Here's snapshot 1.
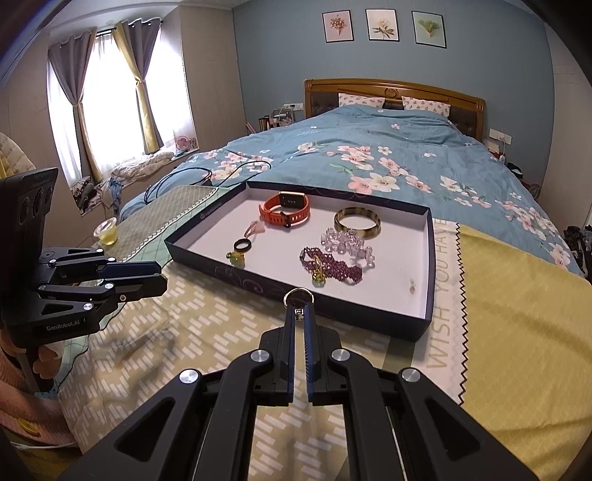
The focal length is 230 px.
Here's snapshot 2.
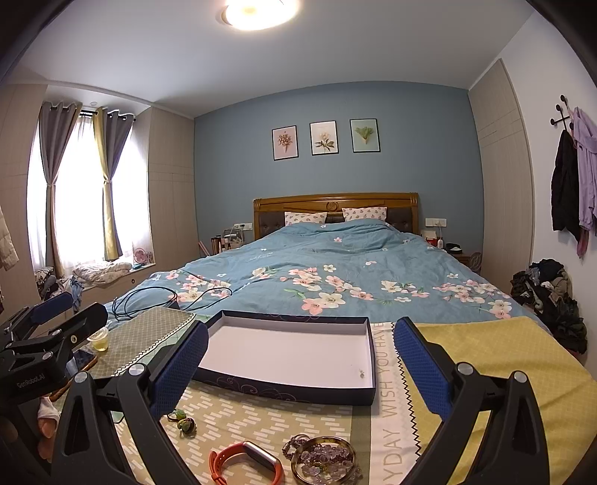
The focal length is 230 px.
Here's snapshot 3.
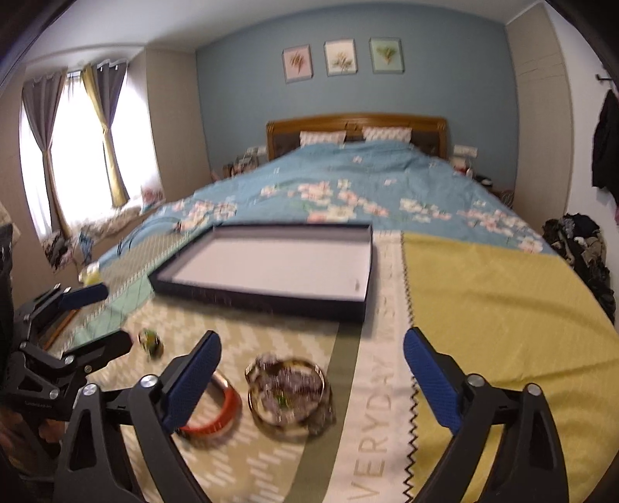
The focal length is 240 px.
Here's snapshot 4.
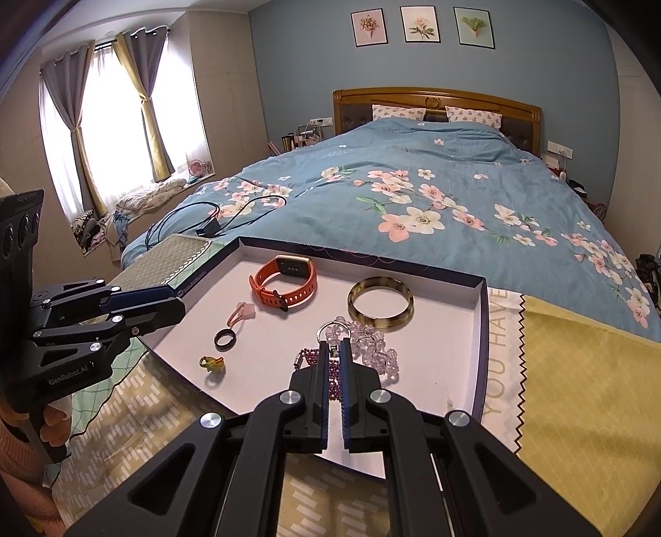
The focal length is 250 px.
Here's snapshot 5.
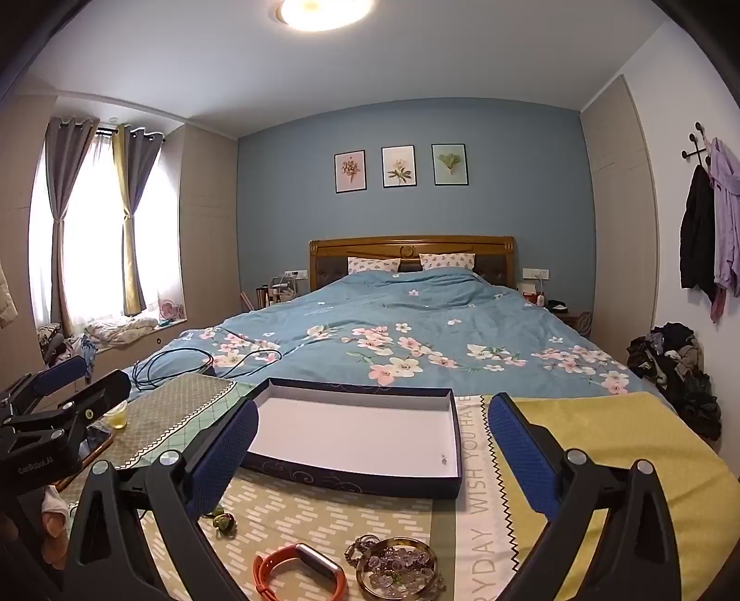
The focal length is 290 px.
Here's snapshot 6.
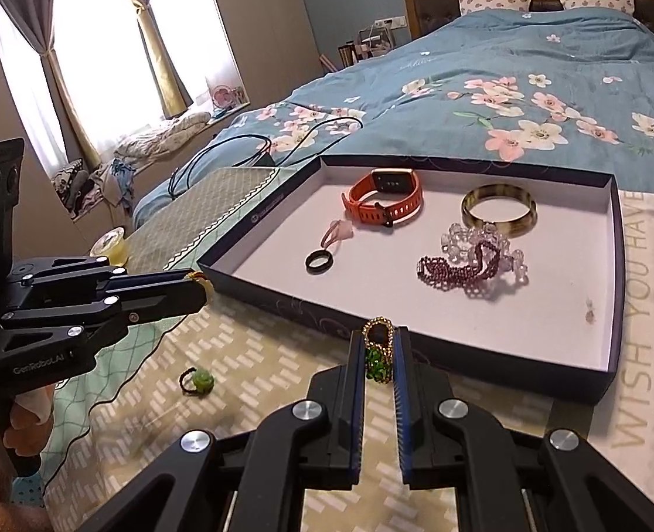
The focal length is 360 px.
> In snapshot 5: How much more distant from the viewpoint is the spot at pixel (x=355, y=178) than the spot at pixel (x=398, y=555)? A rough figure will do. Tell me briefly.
by 2193 millimetres
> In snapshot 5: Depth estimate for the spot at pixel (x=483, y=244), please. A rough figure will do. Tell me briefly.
Depth: 2148 millimetres.
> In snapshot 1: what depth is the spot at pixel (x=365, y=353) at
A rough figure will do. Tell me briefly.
Roughly 161 millimetres.
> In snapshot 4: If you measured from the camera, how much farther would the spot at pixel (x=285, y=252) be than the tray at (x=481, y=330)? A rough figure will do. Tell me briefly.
Roughly 118 millimetres.
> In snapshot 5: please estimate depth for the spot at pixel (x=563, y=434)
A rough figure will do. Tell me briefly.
Its depth is about 289 millimetres.
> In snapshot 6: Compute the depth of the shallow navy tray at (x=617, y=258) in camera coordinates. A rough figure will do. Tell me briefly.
That's 165 millimetres.
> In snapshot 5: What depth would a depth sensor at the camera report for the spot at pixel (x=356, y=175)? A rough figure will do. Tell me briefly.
Around 2350 millimetres.
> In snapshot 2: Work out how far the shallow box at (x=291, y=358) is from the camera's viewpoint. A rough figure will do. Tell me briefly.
339 millimetres, roughly.
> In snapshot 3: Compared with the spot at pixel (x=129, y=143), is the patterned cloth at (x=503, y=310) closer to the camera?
yes
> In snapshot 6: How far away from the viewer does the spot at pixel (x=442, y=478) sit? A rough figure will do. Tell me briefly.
It's about 66 millimetres away.
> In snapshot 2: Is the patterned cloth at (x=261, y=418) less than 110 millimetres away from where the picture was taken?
no
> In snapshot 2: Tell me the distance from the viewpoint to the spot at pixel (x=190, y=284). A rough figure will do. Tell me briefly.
I'd say 1031 millimetres.
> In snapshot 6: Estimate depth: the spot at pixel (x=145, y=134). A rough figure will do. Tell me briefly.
I'd say 2064 millimetres.
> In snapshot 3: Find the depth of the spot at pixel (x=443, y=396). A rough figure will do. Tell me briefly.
Estimated at 67 millimetres.
